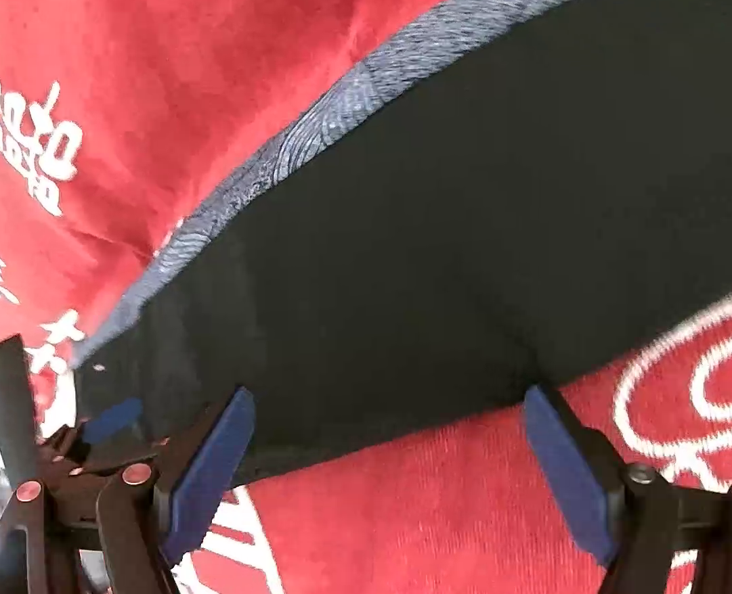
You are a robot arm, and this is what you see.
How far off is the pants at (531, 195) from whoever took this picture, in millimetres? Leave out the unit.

143

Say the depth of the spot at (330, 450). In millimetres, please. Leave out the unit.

195

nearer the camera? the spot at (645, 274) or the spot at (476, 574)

spot at (645, 274)

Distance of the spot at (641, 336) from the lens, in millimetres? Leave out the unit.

119

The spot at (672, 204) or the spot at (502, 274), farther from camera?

spot at (502, 274)

